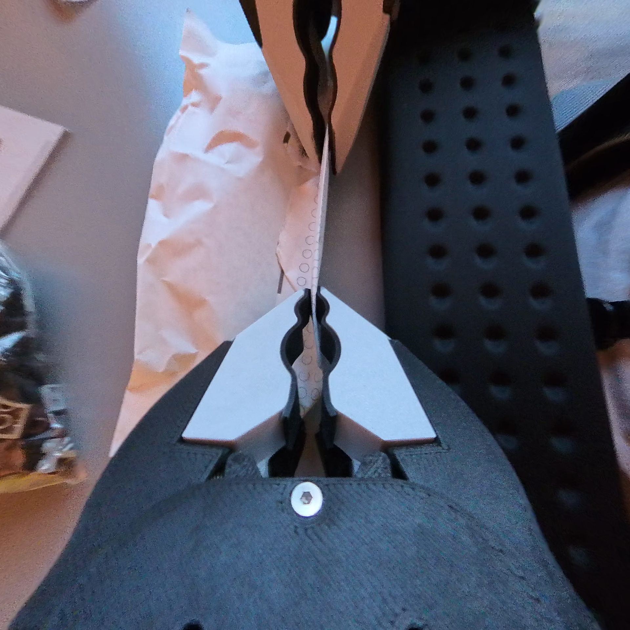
**Question:** Tell me the distance between the camera and the surface at (356, 287). [centimetres]
**Answer:** 16.1 cm

**Question:** What is the range offset of the surface at (142, 400) behind the surface at (107, 565) in centimetres?
**Answer:** 9.1 cm

**Question:** I'd like the distance from the camera to the surface at (577, 387). [centimetres]
**Answer:** 12.2 cm

**Question:** what depth is the surface at (27, 481) at
[centimetres]
**Answer:** 13.4 cm

**Question:** Please give distance of the surface at (440, 245) from the surface at (107, 565). [centimetres]
**Answer:** 16.0 cm

**Question:** Depth of the surface at (8, 391) from the viewer in centimetres?
**Answer:** 13.4 cm

**Question:** What distance separates the surface at (440, 245) from the camera in centimetres?
**Answer:** 14.0 cm

